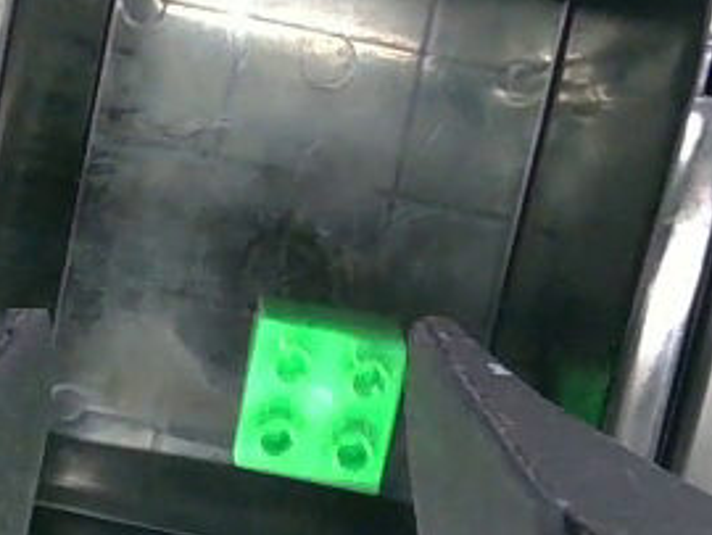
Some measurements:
Please tell me the depth of the spot at <67, 354> as seen from the camera.
Options: 91.2 centimetres | 22.9 centimetres | 45.7 centimetres
Answer: 22.9 centimetres
distance camera the spot at <639, 143>
Options: 4.1 centimetres | 17.2 centimetres | 8.4 centimetres | 35.2 centimetres
Answer: 17.2 centimetres
Please report the distance between the lens and the spot at <159, 275>.
Options: 32.9 centimetres | 68.6 centimetres | 47.5 centimetres | 22.8 centimetres
Answer: 22.8 centimetres
the spot at <325, 238> or the spot at <689, 98> nearer to camera
Options: the spot at <689, 98> | the spot at <325, 238>
Answer: the spot at <689, 98>
How much distance separates the camera from the spot at <523, 465>?
Options: 5.9 centimetres | 9.2 centimetres
Answer: 9.2 centimetres
